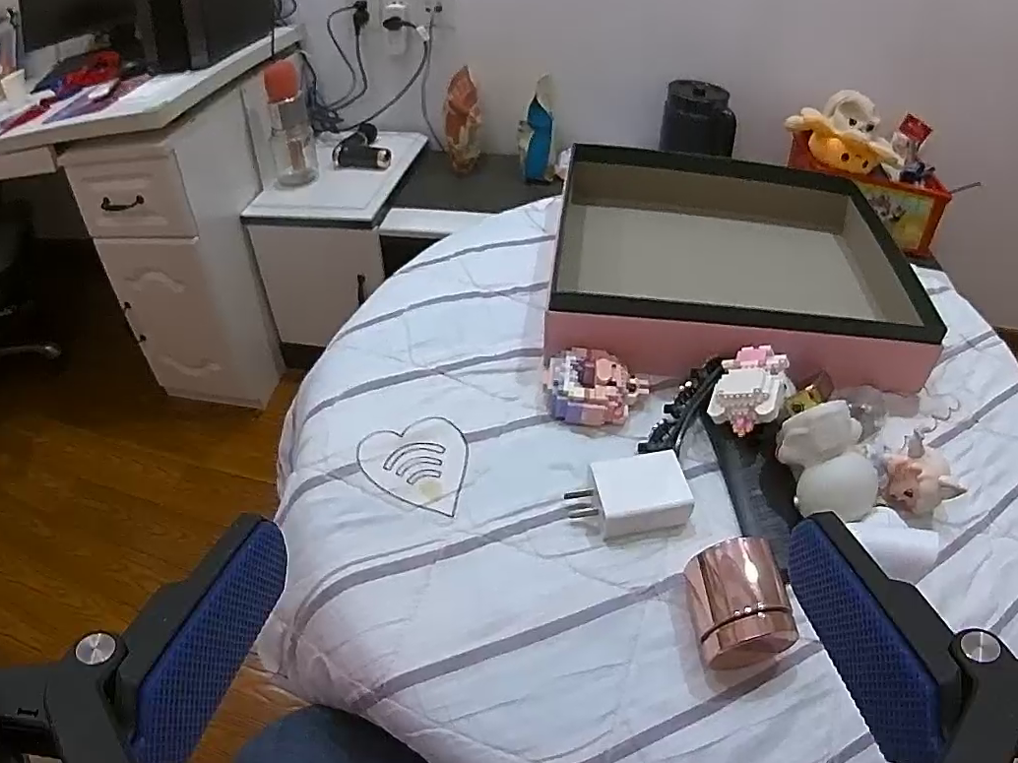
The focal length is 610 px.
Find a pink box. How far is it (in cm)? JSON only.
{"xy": [685, 258], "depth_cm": 50.6}
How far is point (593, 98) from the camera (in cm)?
128.5
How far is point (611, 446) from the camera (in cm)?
35.7
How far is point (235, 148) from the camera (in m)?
1.07
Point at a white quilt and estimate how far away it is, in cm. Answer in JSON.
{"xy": [527, 653], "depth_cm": 25.9}
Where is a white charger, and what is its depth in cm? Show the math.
Location: (636, 493)
Endpoints: (575, 505), (688, 485)
Apparent size = sqrt((688 - 575)^2 + (505 - 485)^2) = 115 px
True size: about 6.3 cm
Distance from the camera = focal length * true size / apparent size = 610 * 6.3 / 115 = 33.4 cm
